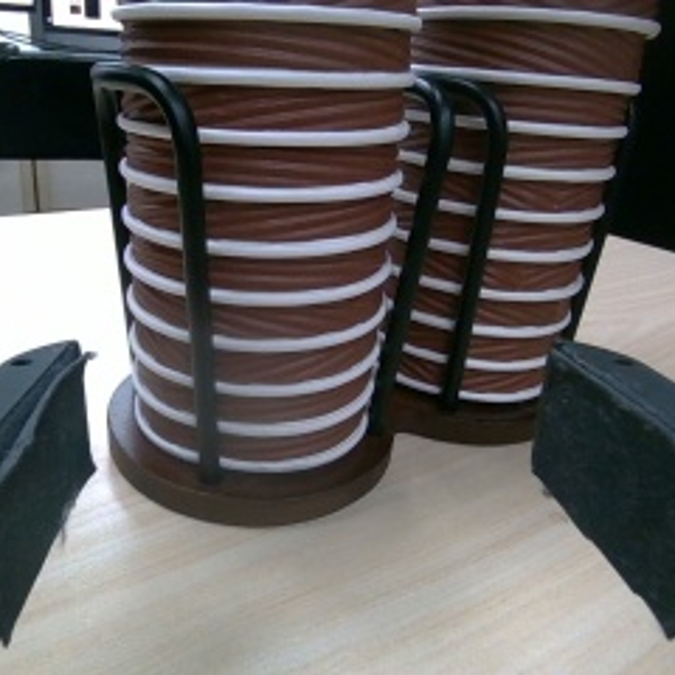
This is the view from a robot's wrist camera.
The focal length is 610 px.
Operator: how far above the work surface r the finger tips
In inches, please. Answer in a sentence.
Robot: The tips are 3.2 inches up.
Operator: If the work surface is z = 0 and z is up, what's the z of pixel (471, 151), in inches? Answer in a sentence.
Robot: It's 4.3 inches up.
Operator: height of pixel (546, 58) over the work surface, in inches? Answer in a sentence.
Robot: Its height is 5.5 inches.
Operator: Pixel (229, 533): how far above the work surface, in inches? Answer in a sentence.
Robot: It's 0.0 inches up.
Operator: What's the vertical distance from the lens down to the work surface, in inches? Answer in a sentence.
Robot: It's 5.3 inches up.
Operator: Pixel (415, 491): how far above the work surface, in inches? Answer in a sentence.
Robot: It's 0.0 inches up.
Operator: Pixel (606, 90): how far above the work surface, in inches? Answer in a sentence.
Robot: Its height is 5.1 inches.
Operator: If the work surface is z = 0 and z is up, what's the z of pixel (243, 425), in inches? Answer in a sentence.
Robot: Its height is 1.2 inches.
